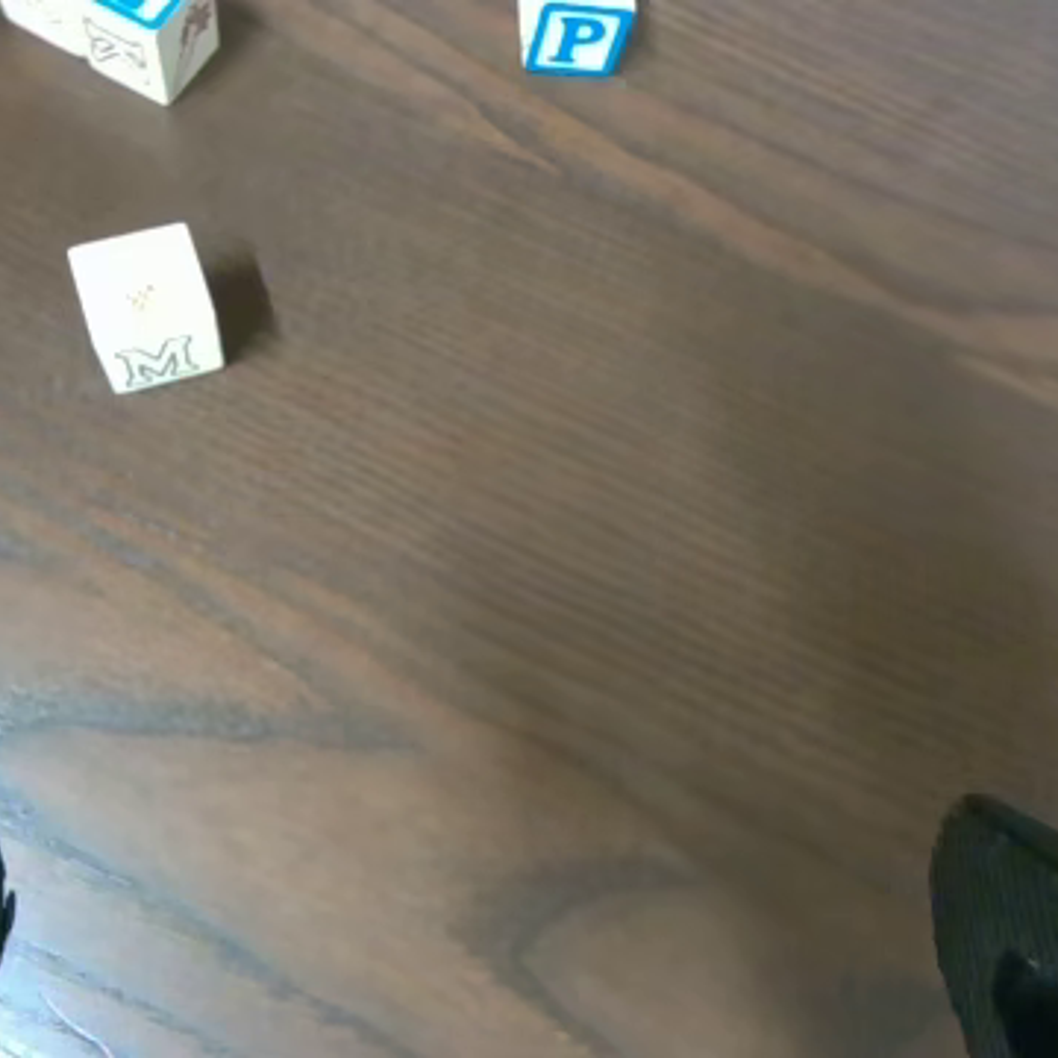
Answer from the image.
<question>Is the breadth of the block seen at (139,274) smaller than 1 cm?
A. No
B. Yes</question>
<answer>A. No</answer>
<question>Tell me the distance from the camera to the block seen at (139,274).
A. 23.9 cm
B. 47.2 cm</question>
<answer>A. 23.9 cm</answer>
